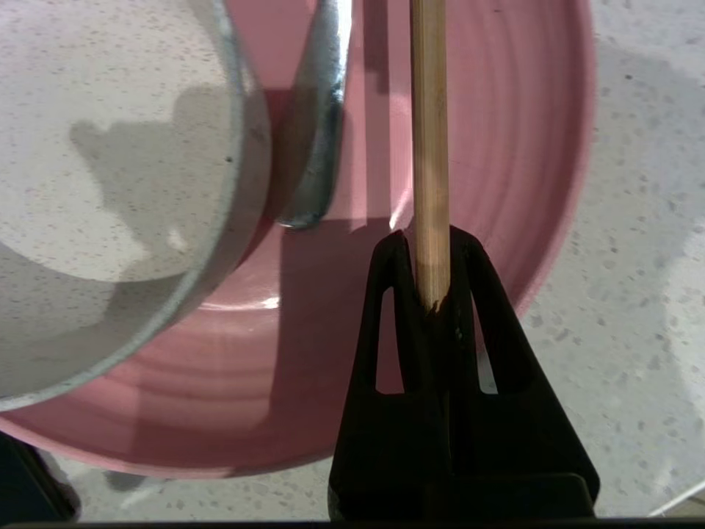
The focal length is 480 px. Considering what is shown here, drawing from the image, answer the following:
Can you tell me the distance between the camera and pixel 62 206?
0.154 metres

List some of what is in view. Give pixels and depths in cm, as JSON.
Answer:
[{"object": "cream-white bowl", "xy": [65, 184], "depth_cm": 15.3}, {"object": "pale-pink plate", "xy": [522, 146], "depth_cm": 13.5}, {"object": "silver fork", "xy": [319, 132], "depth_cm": 14.1}]

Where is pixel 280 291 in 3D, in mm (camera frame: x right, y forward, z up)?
(-23, 155, -9)

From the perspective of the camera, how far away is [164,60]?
14.5 centimetres

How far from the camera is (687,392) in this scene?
0.160m

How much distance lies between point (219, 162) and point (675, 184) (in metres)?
0.153

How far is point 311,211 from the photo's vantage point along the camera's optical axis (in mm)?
147

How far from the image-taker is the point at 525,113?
13.5 centimetres

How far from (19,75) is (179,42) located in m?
0.050

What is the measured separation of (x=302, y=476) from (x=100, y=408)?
6.9cm

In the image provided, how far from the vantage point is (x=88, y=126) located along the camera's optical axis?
0.150 meters

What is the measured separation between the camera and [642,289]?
6.28 inches

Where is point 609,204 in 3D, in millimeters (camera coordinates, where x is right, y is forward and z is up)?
(89, 159, 21)

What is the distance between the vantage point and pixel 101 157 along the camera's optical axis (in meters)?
0.151

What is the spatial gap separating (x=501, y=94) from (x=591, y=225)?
5.8 centimetres
